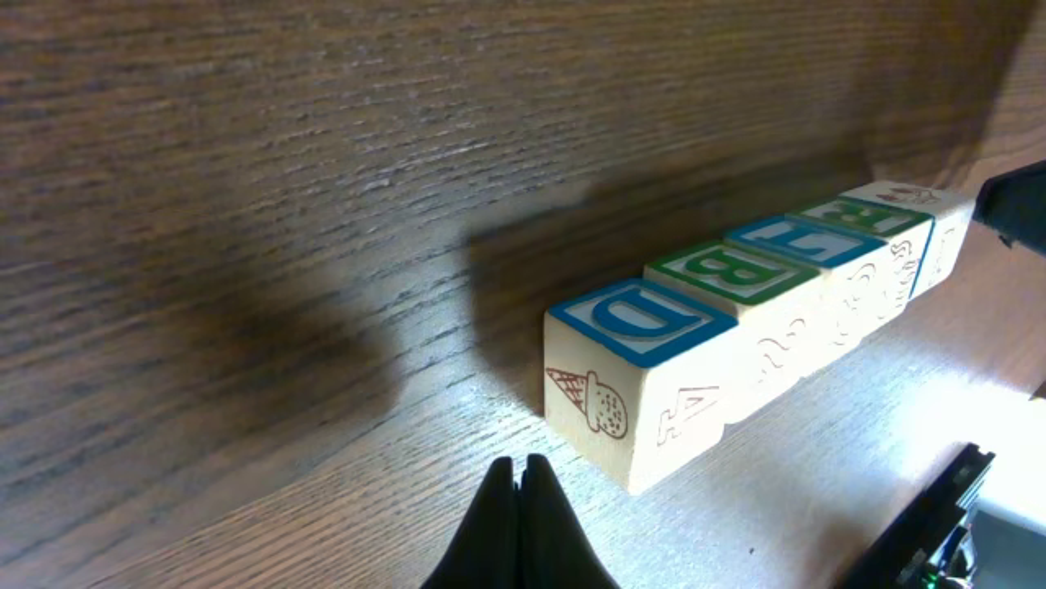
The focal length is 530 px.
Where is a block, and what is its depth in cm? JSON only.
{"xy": [641, 344], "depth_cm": 10.0}
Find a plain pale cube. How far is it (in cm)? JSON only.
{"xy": [945, 205], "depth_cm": 15.7}
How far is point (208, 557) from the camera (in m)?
0.09
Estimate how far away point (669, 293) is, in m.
0.12
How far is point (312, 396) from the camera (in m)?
0.09
